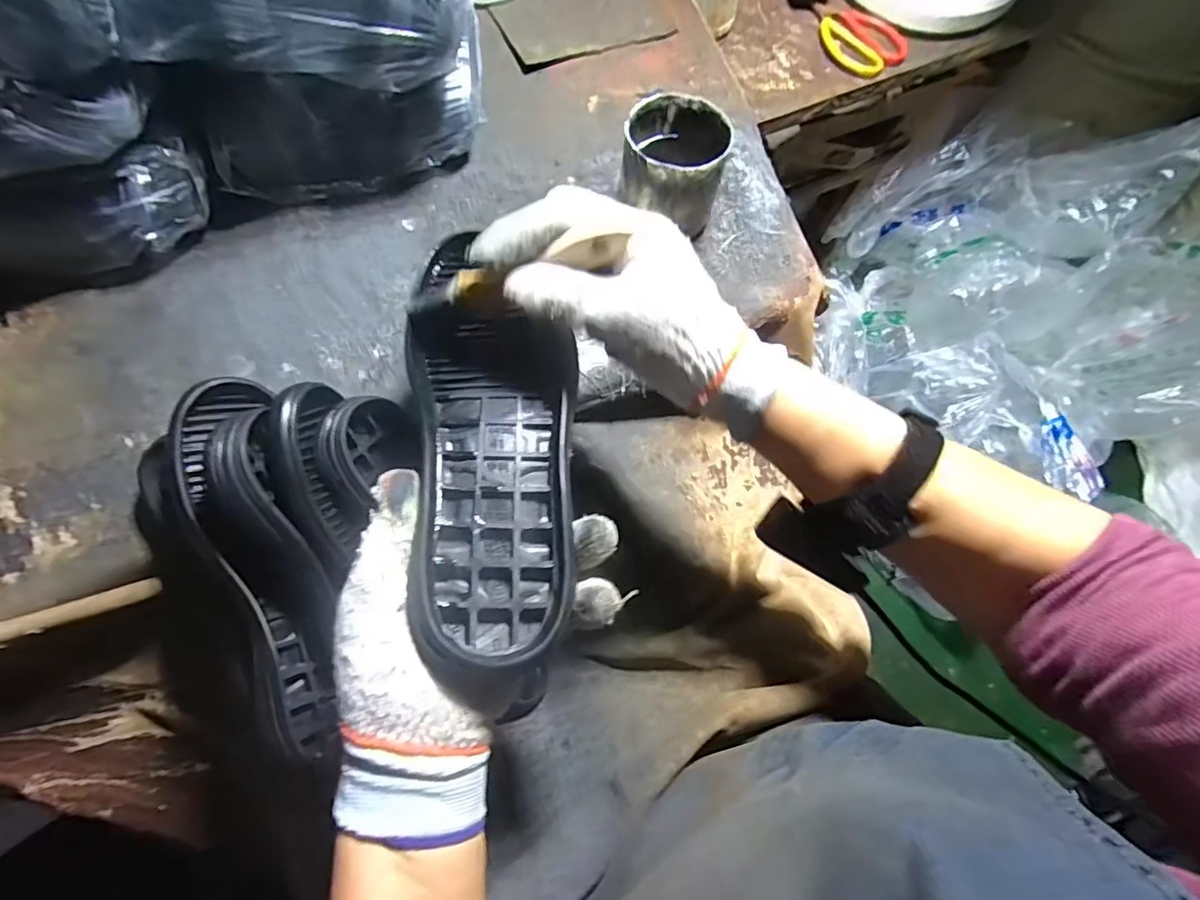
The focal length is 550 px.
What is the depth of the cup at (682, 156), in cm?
48.8
